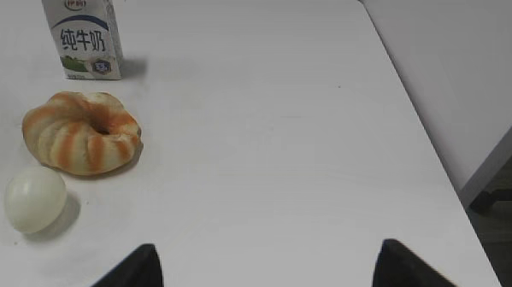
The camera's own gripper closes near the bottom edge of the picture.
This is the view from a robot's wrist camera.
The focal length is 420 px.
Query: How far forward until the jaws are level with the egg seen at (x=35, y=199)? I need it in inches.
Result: 8.7 in ahead.
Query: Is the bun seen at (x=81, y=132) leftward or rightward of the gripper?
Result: The answer is left.
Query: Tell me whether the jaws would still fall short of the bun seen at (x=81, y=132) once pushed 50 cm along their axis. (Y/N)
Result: N
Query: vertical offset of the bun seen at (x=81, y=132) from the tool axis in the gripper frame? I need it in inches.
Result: Move the gripper 1.8 in down.
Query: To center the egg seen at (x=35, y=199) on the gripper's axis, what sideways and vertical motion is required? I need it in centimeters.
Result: It's 19.1 cm left and 7.9 cm down.
